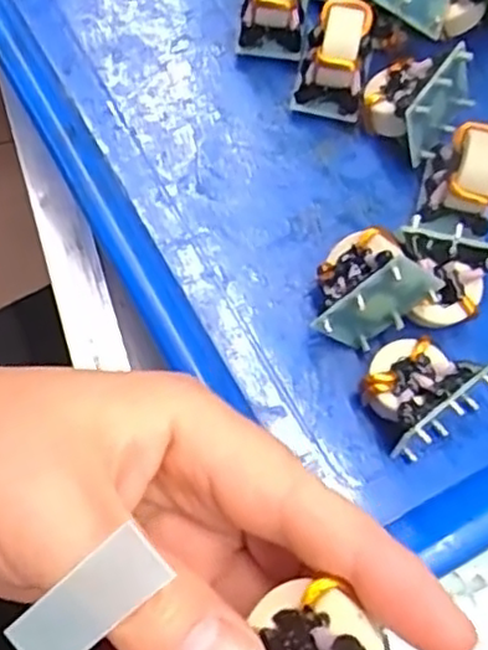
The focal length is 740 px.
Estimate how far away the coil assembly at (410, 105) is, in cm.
27.9
